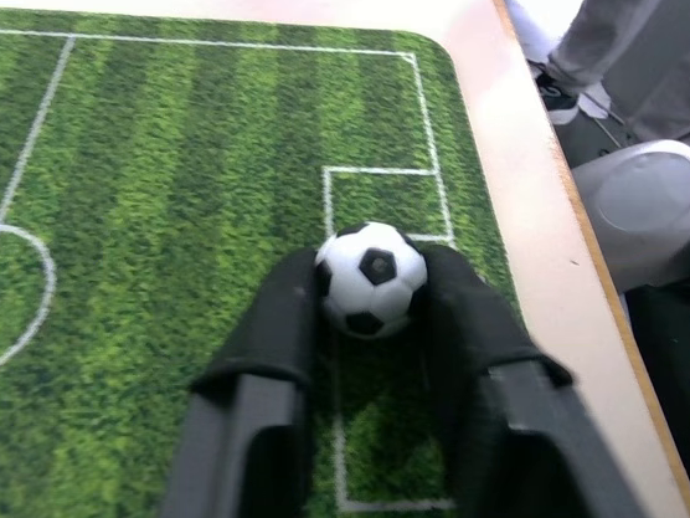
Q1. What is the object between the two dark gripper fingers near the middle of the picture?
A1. It is a small black-and-white soccer ball.

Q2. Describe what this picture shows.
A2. A gripper's two dark fingers are on either side of a small black-and-white soccer ball over a mat printed like a football pitch, on a pale table with a person's legs visible beyond its edge.

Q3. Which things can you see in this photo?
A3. In view are a toy soccer ball, a green mat printed like a football pitch, a pale tabletop, two dark gripper fingers, and part of a person's legs and shoe.

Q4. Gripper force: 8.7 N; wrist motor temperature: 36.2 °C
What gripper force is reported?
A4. 8.7 N

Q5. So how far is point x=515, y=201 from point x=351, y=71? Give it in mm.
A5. 64

